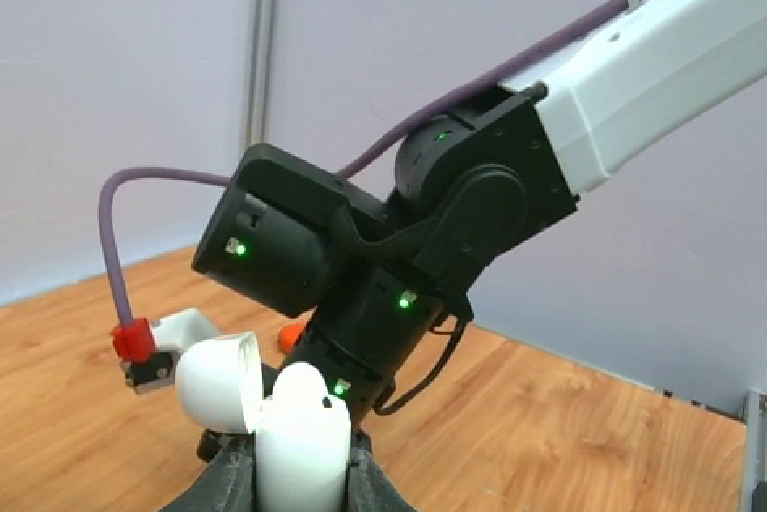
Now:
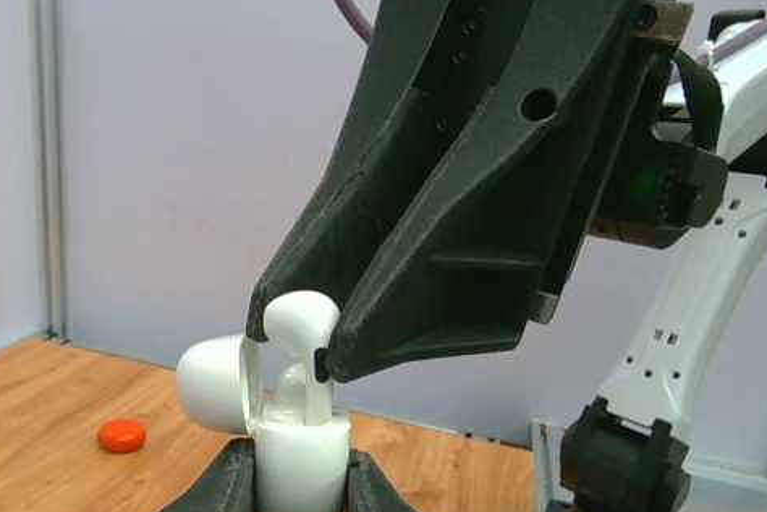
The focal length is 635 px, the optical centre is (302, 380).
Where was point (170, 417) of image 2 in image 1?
hidden
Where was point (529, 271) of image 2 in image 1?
moved
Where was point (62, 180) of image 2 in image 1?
[270, 78]
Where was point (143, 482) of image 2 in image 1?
hidden
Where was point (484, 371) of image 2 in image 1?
[702, 326]
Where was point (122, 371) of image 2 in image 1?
hidden
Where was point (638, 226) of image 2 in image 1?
moved
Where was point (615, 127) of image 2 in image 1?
moved
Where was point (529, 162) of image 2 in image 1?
moved
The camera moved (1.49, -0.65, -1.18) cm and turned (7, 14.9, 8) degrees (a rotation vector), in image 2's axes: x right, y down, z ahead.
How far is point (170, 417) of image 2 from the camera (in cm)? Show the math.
Same point in image 1: hidden, so can't triangulate
Depth by eye ≈ 73.6 cm
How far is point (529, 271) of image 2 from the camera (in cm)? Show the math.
Same point in image 1: it moved, so can't triangulate
Depth by eye ≈ 17.1 cm
